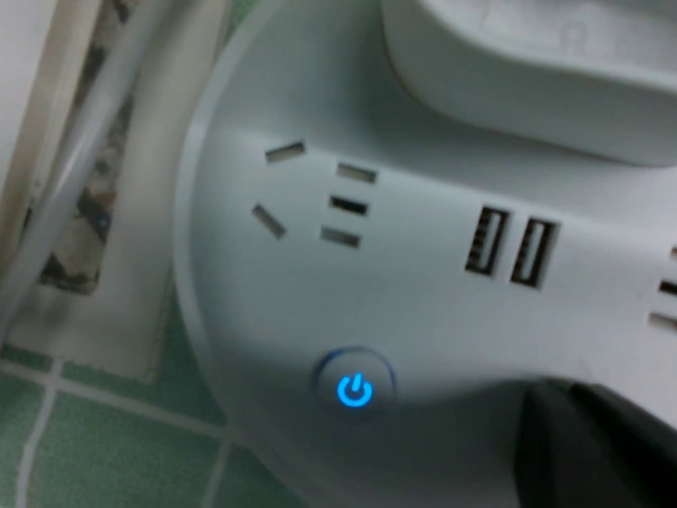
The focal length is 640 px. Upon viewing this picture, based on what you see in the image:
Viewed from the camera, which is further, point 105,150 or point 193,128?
point 105,150

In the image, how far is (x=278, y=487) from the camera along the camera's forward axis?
16.1 centimetres

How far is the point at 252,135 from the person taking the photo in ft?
0.40

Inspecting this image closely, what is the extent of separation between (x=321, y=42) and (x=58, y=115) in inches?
2.14

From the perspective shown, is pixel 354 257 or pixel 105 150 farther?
pixel 105 150

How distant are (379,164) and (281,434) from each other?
0.06 meters

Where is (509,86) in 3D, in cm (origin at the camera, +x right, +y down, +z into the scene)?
(2.1, -2.0, 7.9)

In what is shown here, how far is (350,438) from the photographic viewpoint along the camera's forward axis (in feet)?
0.42

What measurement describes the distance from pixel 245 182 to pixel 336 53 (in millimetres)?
30

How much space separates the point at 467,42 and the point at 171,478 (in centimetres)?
13.8

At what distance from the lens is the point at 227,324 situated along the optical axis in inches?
5.08

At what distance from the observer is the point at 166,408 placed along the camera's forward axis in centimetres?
16.3

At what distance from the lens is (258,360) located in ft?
0.42

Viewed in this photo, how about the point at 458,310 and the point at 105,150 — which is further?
the point at 105,150

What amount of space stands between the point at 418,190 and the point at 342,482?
0.06m

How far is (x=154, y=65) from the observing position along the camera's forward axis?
148mm

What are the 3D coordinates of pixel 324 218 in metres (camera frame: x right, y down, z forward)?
(-0.003, -0.007, 0.123)

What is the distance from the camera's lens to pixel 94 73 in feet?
0.46

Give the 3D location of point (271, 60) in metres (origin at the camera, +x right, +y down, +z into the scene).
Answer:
(-0.013, -0.037, 0.121)

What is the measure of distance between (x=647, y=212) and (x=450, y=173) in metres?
0.04

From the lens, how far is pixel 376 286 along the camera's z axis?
4.87 inches
